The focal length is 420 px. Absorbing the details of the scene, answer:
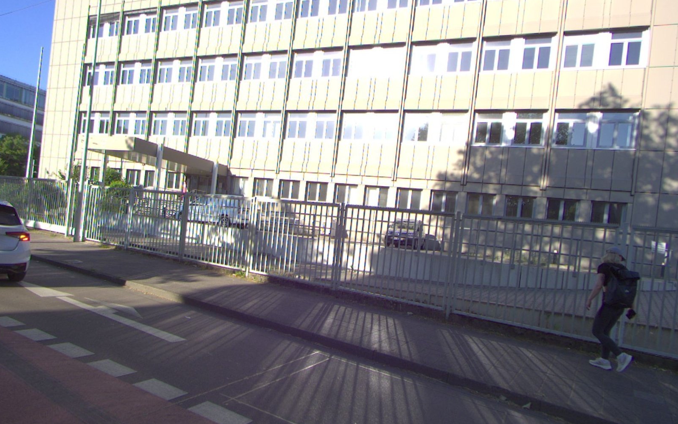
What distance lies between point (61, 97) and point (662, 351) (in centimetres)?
5109

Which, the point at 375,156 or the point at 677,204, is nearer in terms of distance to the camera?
the point at 677,204

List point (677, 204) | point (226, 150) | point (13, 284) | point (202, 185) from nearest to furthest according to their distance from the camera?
point (13, 284)
point (677, 204)
point (226, 150)
point (202, 185)

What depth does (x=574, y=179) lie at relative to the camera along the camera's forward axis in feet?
85.6

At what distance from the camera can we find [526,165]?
27211 millimetres

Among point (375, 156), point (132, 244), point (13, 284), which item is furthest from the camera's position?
point (375, 156)

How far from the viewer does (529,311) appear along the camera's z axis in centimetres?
762

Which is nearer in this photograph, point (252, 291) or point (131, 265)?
point (252, 291)

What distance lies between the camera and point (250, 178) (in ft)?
112

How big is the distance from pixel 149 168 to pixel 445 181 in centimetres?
2616

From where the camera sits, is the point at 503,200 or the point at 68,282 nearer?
the point at 68,282

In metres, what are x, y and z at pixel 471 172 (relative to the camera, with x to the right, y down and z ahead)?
(8.68, -2.47, 28.16)

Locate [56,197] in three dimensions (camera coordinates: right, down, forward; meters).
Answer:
(-10.64, -0.53, 15.37)

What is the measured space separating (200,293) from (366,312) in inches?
127

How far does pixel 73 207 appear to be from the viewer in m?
14.7

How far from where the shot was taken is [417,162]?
29.6 metres

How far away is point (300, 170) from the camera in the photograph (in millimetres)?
32399

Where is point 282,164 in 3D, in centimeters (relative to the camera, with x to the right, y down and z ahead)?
(-441, -356, 3298)

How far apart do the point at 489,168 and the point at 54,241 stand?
2432 centimetres

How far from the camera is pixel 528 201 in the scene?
89.4 ft

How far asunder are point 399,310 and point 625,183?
23.1m

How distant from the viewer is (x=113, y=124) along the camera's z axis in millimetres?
40136

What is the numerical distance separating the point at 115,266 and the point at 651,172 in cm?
2778
